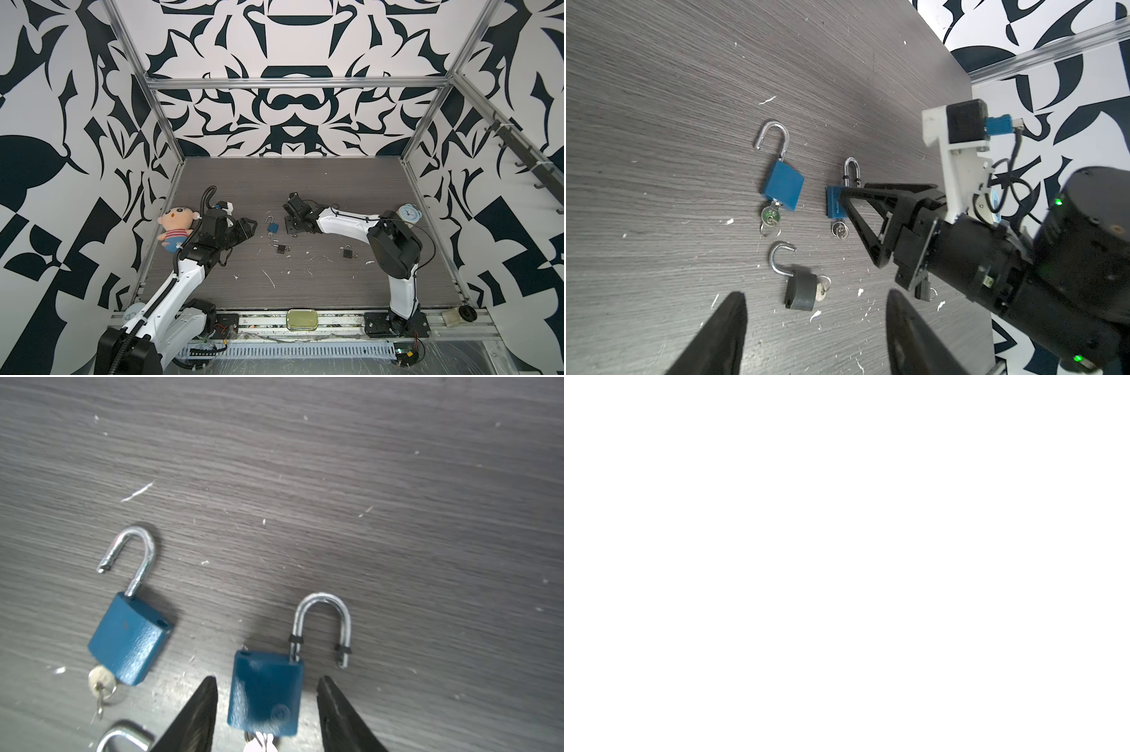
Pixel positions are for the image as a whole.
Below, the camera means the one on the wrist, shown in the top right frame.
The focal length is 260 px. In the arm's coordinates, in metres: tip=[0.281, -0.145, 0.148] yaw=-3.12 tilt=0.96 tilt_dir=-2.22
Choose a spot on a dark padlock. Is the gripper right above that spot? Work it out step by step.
Dark padlock: at (799, 291)
Going straight down, the gripper lands at: (686, 266)
Gap right in the picture ≈ 0.098 m
Gap up in the picture ≈ -0.028 m
Picture right, in the arm's axes = (cos(yaw), sin(yaw)) = (cos(-3.12), sin(-3.12)) = (-1.000, -0.022)
Picture up, in the arm's axes = (-sin(yaw), cos(yaw)) = (0.022, -1.000)
Move = gap right × picture right + gap up × picture up = 0.098 × (-1.000, -0.022) + (-0.028) × (0.022, -1.000) = (-0.099, 0.026) m
New position = tip + move = (0.281, -0.145) + (-0.099, 0.026) = (0.182, -0.119) m
Distance to move = √((-0.099)² + 0.026²) = 0.102 m
Lined up (within 0.02 m)? 0.102 ≥ 0.02, so no
